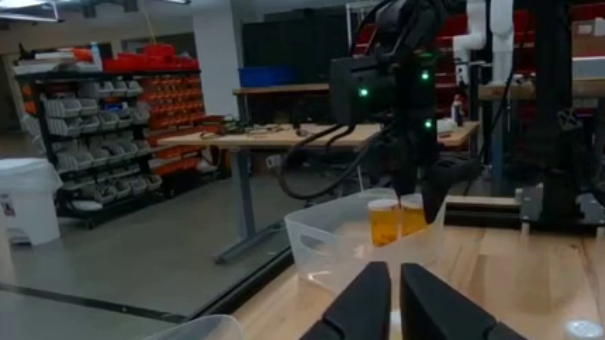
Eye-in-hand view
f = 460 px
Query: Which side would I find the white cap @ (583, 330) on relative to my fingers, left or right? Tell me briefly.
Result: Should be right.
Query: How far must you still advance to be level with the white cap @ (583, 330)? (in cm) Round it. Tell me briefly.
Result: Approximately 19 cm.
Query: How far should the fingers shift up or down, in the wrist frame, to be in line with the white cap @ (583, 330)? (in cm) Round it. Tell me briefly.
Result: About 15 cm down.
